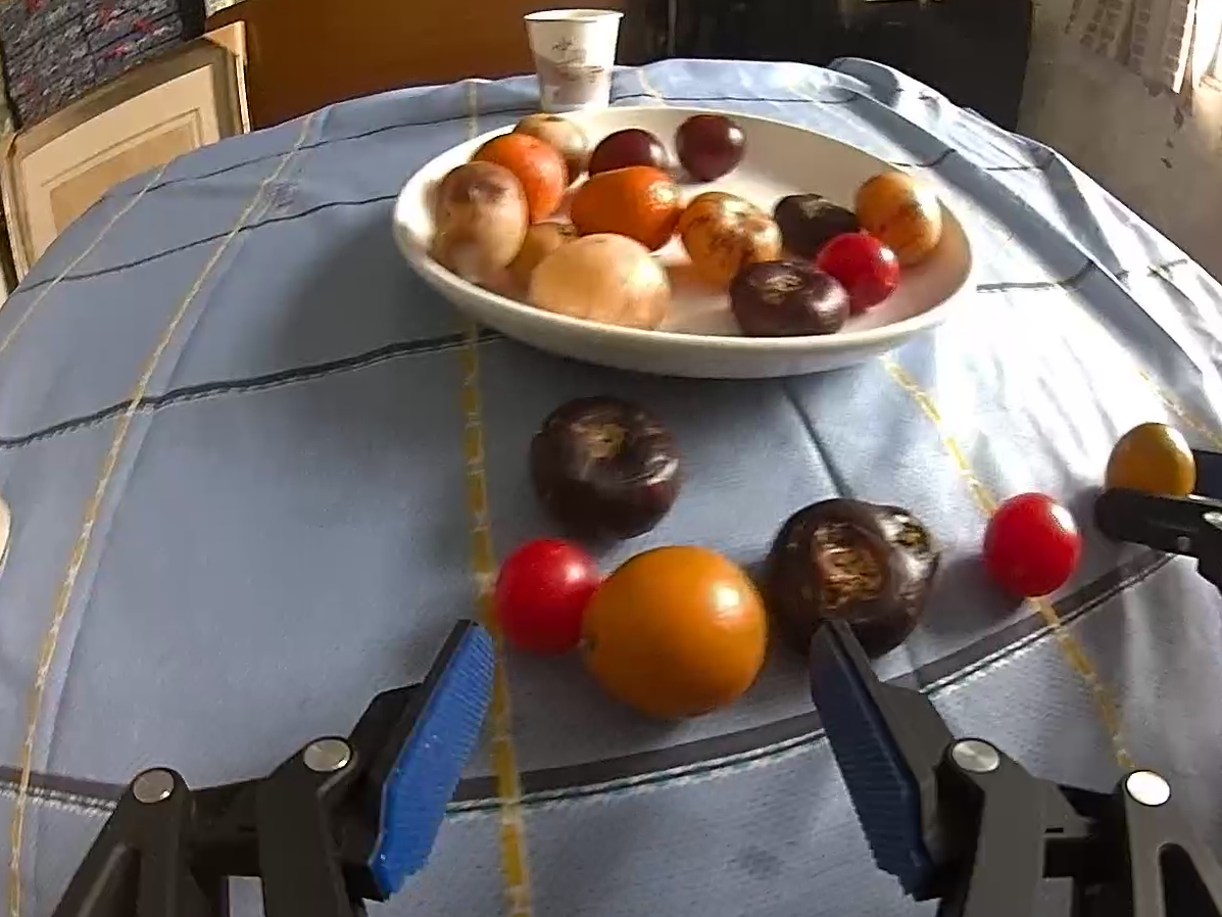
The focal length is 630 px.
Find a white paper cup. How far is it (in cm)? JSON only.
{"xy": [576, 41], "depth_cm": 38.6}
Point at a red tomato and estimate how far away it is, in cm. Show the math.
Pixel: (547, 580)
Endpoints: (523, 649), (563, 540)
Size in the image = sqrt((563 - 523)^2 + (649 - 540)^2) = 116 px
Real size: about 2.7 cm
Depth = focal length * real size / size in the image = 630 * 2.7 / 116 = 14.7 cm
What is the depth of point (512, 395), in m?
0.21
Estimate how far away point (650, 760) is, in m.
0.13
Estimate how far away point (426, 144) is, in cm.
39.3
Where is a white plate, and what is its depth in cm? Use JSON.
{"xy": [786, 160], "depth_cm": 32.8}
